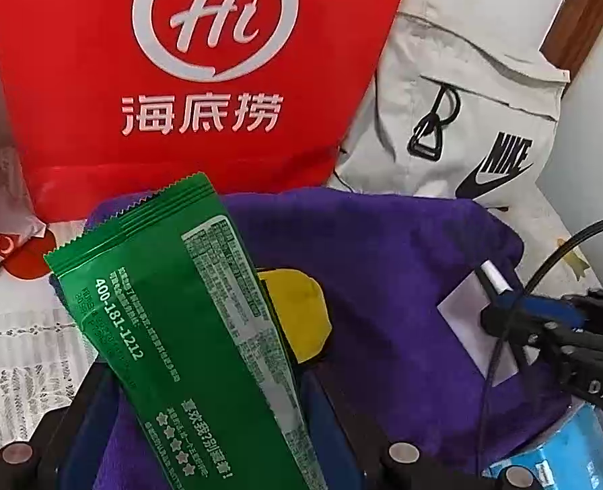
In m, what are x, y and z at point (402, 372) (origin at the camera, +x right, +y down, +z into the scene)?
(0.072, 0.085, 0.270)

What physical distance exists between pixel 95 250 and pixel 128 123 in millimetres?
143

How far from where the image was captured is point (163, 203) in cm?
10.1

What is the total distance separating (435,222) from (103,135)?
27.2cm

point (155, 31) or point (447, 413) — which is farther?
point (447, 413)

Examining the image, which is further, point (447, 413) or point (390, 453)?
point (447, 413)

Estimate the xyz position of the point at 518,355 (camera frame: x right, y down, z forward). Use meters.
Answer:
(0.133, 0.061, 0.216)

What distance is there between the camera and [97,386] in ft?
0.298

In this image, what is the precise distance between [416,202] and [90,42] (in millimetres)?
272

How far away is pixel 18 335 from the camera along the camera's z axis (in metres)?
0.198

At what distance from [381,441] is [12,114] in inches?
9.04

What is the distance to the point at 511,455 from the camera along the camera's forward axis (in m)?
0.234

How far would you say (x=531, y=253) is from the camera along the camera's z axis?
1.430ft

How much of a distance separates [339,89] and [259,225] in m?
0.107

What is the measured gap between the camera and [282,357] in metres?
0.109

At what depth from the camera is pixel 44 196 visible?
23.3 cm

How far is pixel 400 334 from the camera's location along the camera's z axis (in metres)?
0.290

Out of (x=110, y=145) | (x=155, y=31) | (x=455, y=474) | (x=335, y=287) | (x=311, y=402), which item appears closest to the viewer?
(x=455, y=474)

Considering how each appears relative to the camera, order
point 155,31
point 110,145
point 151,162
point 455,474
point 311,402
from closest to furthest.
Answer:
point 455,474 < point 311,402 < point 155,31 < point 110,145 < point 151,162

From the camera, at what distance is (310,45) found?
0.219m

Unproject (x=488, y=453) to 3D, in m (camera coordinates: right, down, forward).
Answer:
(0.124, 0.124, 0.216)

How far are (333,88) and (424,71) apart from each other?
10.0 cm

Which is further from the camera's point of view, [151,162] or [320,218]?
[320,218]
